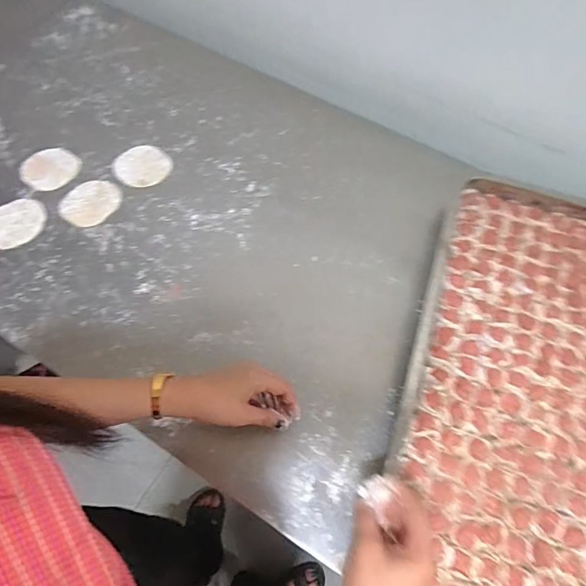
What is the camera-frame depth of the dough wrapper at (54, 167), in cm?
68.8
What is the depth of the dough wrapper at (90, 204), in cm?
65.6
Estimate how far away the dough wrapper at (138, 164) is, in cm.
68.1
